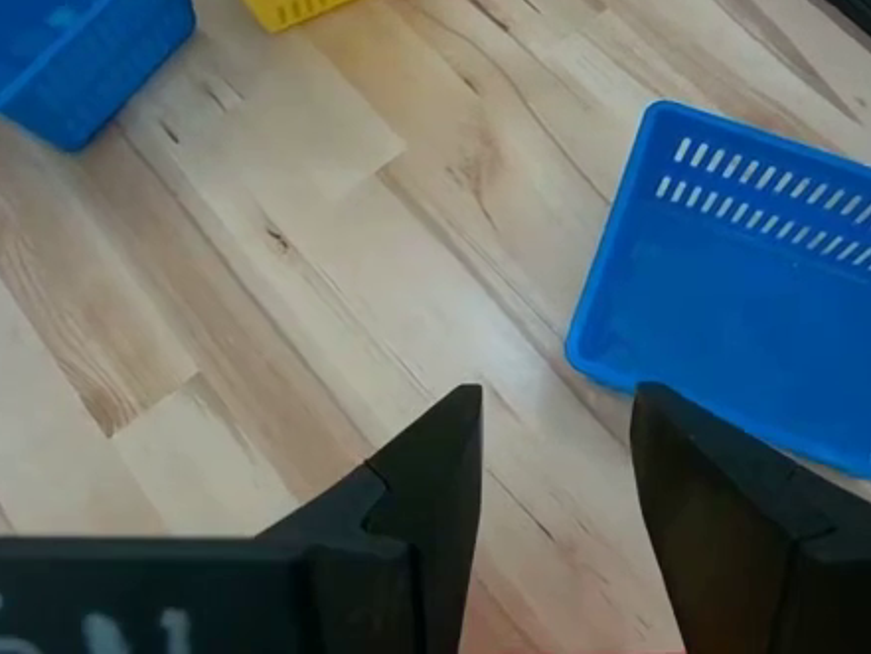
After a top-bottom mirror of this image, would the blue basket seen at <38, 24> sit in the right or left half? Left
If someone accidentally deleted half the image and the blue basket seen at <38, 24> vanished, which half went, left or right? Left
